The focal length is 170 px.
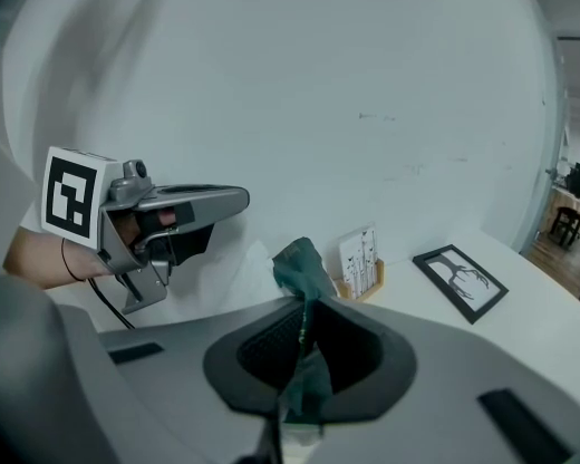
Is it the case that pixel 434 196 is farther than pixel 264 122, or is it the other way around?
pixel 434 196

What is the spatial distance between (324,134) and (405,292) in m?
0.339

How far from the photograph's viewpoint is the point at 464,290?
238 millimetres

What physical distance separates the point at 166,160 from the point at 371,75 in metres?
0.318

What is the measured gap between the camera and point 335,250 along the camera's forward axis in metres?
0.309

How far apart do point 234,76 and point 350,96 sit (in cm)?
15.9

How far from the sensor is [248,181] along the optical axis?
23.0 centimetres

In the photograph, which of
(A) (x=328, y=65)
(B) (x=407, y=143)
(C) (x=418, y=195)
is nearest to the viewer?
(A) (x=328, y=65)

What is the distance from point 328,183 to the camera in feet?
0.801

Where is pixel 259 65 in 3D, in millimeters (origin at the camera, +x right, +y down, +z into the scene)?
(-47, -207, 155)

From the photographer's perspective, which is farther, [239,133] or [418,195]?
[418,195]

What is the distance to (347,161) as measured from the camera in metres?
0.229

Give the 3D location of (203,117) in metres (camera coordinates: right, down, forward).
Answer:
(-0.117, -0.143, 0.181)

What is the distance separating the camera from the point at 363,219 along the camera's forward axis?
0.283 metres

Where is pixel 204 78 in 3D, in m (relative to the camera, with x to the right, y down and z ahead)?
(-0.117, -0.189, 0.156)

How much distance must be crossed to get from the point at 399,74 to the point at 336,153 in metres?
0.175

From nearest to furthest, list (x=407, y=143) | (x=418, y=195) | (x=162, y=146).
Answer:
(x=162, y=146) → (x=407, y=143) → (x=418, y=195)

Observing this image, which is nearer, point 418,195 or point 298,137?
point 298,137

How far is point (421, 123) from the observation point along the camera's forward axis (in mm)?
202

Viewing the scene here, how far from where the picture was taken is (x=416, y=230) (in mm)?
313

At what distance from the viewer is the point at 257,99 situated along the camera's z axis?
0.583ft

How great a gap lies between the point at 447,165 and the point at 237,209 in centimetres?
40.7

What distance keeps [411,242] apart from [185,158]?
0.456 meters
